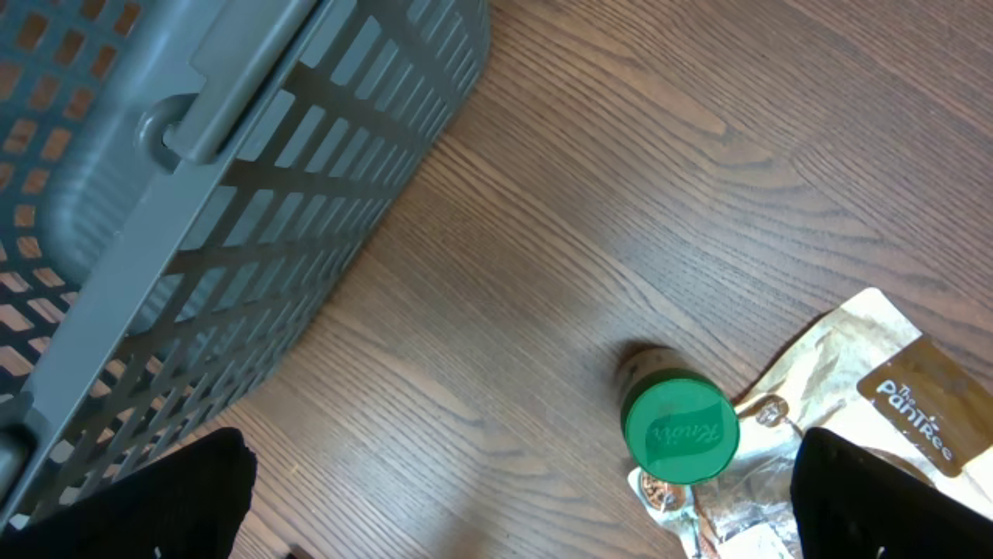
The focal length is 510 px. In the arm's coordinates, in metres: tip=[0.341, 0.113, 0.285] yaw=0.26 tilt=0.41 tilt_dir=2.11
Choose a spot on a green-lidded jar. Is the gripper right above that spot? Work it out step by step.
Green-lidded jar: pixel (677, 412)
Spot straight below the gripper: (541, 300)
Offset right in the picture ≈ 0.084 m
Offset up in the picture ≈ -0.057 m
Picture right, in the arm's axes = (cos(yaw), sin(yaw)) = (cos(0.26), sin(0.26)) = (0.966, 0.257)
Picture up, in the arm's axes = (-sin(yaw), cos(yaw)) = (-0.257, 0.966)
Move = offset right * picture right + offset up * picture up = 0.084 * (0.966, 0.257) + (-0.057) * (-0.257, 0.966) = (0.096, -0.033) m
Target = tip + move = (0.341, 0.113) + (0.096, -0.033) = (0.437, 0.080) m
Length of the move = sqrt(0.096^2 + (-0.033)^2) = 0.102 m
Lined up (within 0.02 m)? 0.102 >= 0.02, so no
